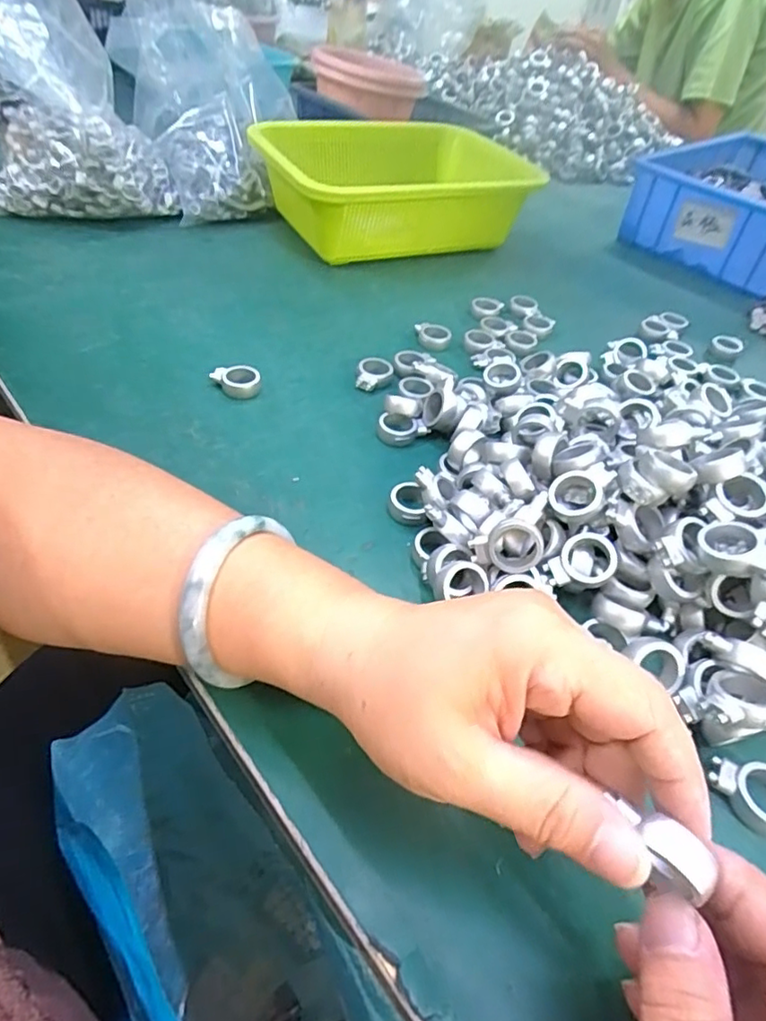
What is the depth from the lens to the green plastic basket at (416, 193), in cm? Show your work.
Edges: (268, 179), (548, 179)
True size parallel to the image plane: about 28.9 cm
Size in the image = 548 - 268 = 280 px
Focal length: about 580 px
Depth = focal length * true size / size in the image = 580 * 28.9 / 280 = 59.9 cm
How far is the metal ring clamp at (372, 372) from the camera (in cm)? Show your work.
Edges: (356, 375), (393, 375)
True size parallel to the image plane: about 2.7 cm
Size in the image = 393 - 356 = 37 px
Depth = focal length * true size / size in the image = 580 * 2.7 / 37 = 42.3 cm
